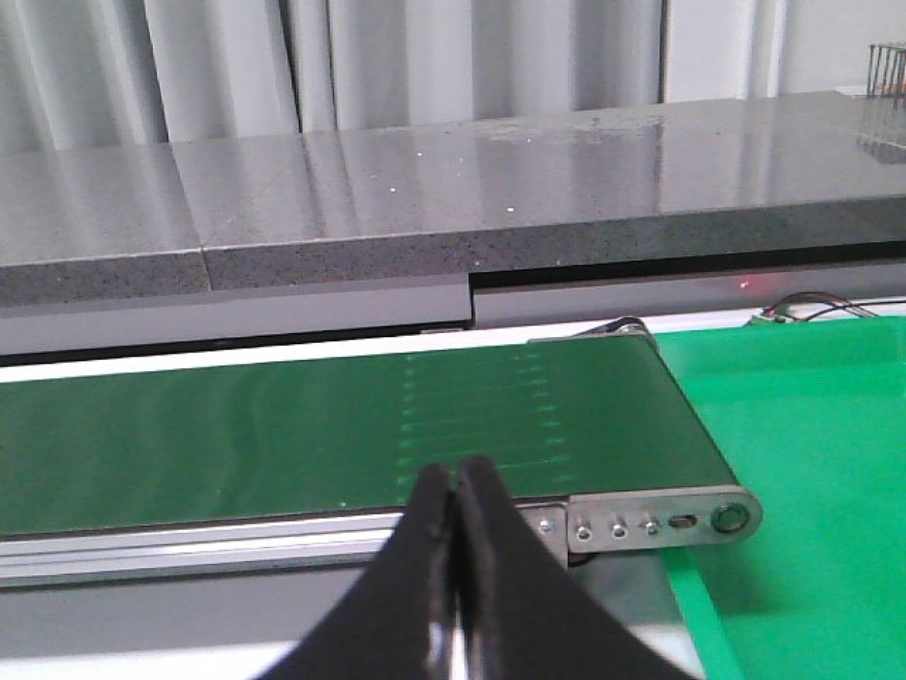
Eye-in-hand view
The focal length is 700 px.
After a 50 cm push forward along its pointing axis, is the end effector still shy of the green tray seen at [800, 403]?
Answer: no
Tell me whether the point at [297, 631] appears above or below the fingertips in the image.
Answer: below
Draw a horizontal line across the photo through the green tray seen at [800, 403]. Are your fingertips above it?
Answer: no
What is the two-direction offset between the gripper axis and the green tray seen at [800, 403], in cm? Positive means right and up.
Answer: [+22.9, -14.3]
